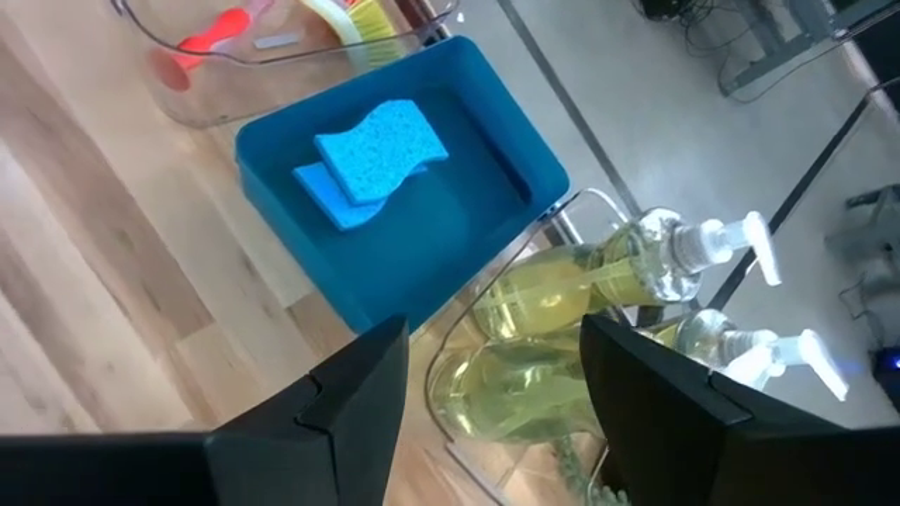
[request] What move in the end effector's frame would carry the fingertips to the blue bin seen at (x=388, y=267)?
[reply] Left: 0.074 m / down: 0.100 m / forward: 0.280 m
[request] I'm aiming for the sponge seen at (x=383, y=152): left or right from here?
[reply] Left
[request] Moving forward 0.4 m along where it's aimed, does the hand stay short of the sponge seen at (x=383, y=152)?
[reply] No
